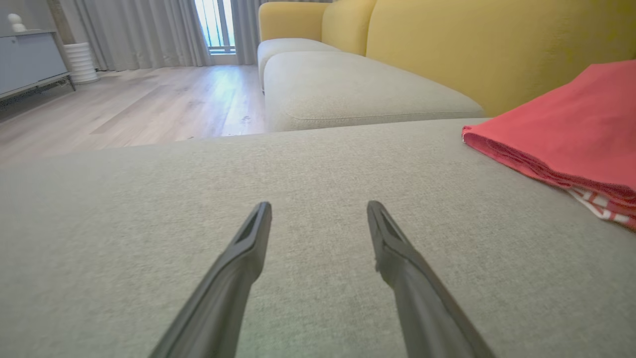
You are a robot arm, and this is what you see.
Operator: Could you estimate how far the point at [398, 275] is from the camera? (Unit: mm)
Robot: 76 millimeters
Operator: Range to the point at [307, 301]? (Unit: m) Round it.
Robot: 0.13 meters
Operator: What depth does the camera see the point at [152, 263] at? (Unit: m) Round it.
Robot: 0.15 meters
